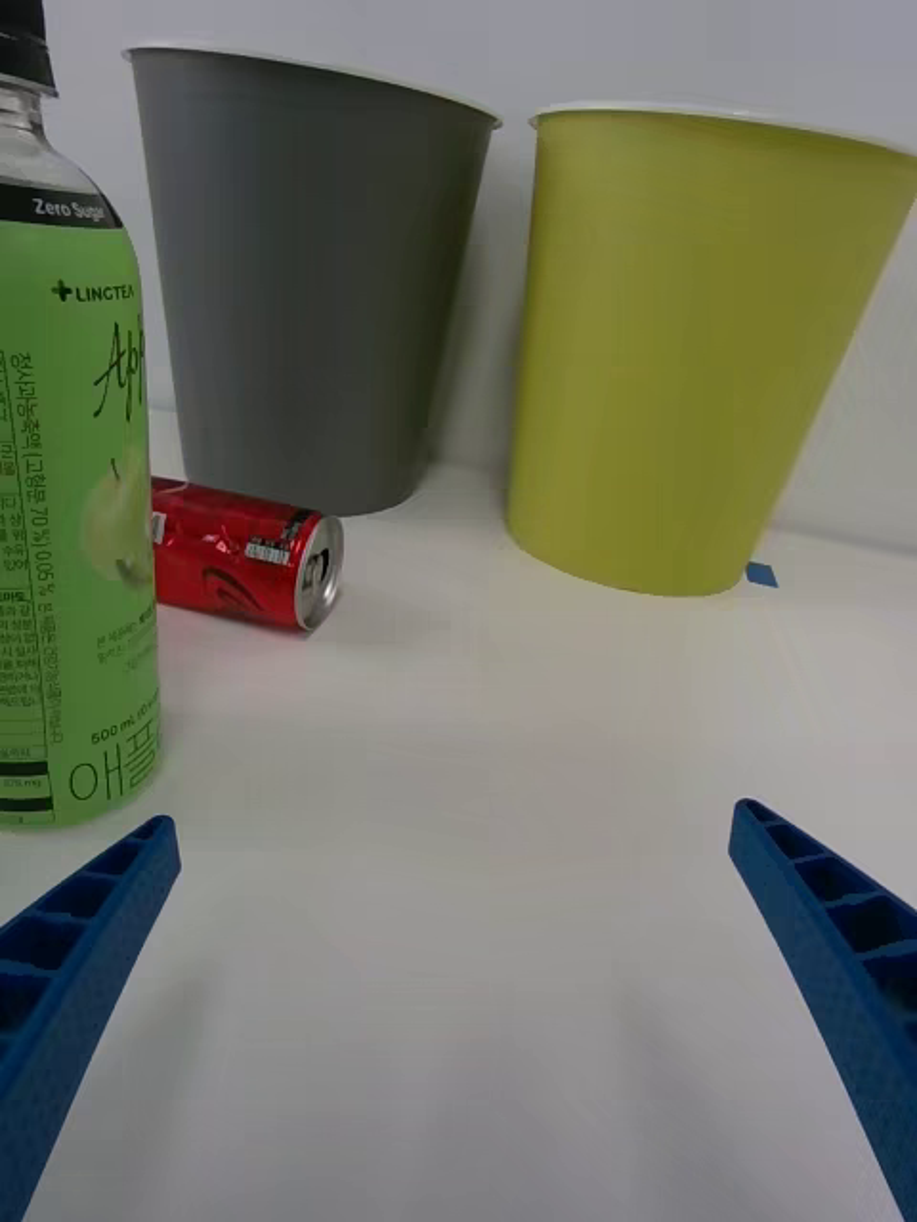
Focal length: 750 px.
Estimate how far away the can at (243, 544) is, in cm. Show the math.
Actual size: about 5.3 cm
Endpoints: (229, 616), (253, 498)
Apparent size = sqrt((253 - 229)^2 + (616 - 498)^2) = 120 px
Distance from the camera = focal length * actual size / apparent size = 750 * 5.3 / 120 = 33.1 cm
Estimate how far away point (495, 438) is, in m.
0.578
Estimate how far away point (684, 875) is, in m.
0.239
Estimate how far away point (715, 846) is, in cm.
25.3
